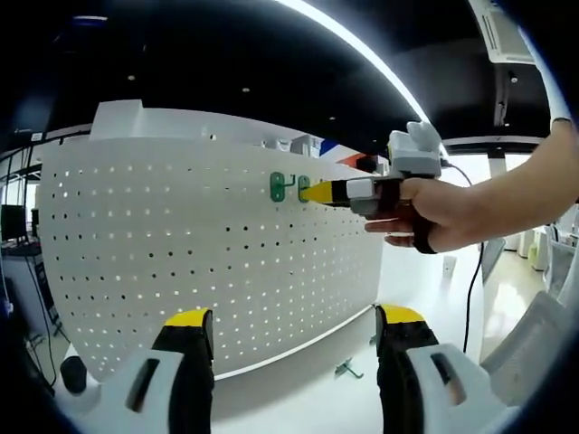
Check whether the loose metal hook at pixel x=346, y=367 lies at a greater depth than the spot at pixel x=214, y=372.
yes
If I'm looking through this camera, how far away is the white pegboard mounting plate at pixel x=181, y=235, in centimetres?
20.3
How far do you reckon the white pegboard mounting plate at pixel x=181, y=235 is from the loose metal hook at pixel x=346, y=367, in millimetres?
341
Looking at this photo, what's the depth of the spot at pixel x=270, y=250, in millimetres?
281
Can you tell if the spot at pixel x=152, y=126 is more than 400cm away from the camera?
no
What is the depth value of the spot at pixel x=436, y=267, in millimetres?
744
